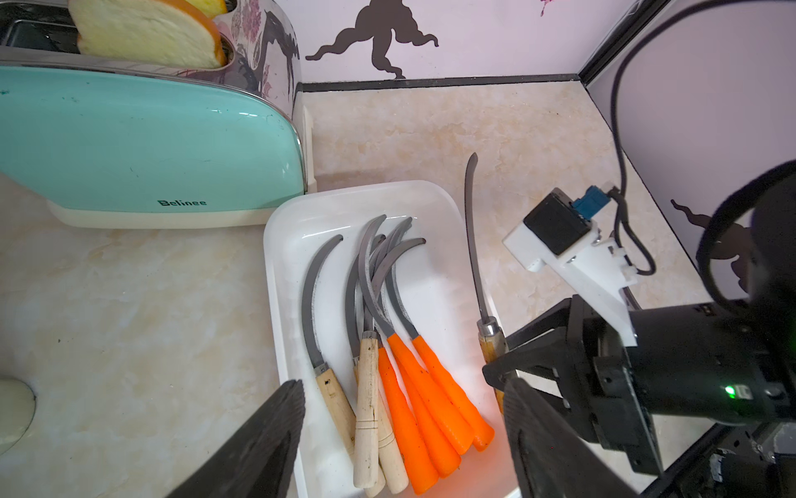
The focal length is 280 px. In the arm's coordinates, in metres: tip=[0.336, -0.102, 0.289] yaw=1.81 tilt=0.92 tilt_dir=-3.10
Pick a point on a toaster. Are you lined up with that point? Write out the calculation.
Toaster: at (142, 146)
Where the gripper would land, going straight down: (345, 378)
Offset right in the image: about -0.187 m
Offset up in the image: about 0.163 m
Image right, in the arm's axes = (cos(yaw), sin(yaw)) = (cos(1.81), sin(1.81)) = (-0.237, 0.972)
Image up, in the arm's axes = (-sin(yaw), cos(yaw)) = (-0.972, -0.237)
Move = offset right * image right + offset up * image up = -0.187 * (-0.237, 0.972) + 0.163 * (-0.972, -0.237) = (-0.114, -0.220) m
Target = tip + move = (0.336, -0.102) + (-0.114, -0.220) = (0.222, -0.322) m
Length of the move = sqrt((-0.114)^2 + (-0.220)^2) = 0.248 m
Lined up (within 0.02 m)? 0.248 >= 0.02, so no
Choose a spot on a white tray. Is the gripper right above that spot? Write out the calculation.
White tray: at (435, 277)
Where the gripper would land, going straight down: (345, 378)
Offset right in the image: about 0.122 m
Offset up in the image: about 0.127 m
Image right, in the arm's axes = (cos(yaw), sin(yaw)) = (cos(1.81), sin(1.81)) = (-0.237, 0.972)
Image up, in the arm's axes = (-sin(yaw), cos(yaw)) = (-0.972, -0.237)
Move = offset right * image right + offset up * image up = 0.122 * (-0.237, 0.972) + 0.127 * (-0.972, -0.237) = (-0.152, 0.088) m
Target = tip + move = (0.336, -0.102) + (-0.152, 0.088) = (0.184, -0.014) m
Length of the move = sqrt((-0.152)^2 + 0.088^2) = 0.176 m
Lined up (within 0.02 m)? 0.176 >= 0.02, so no
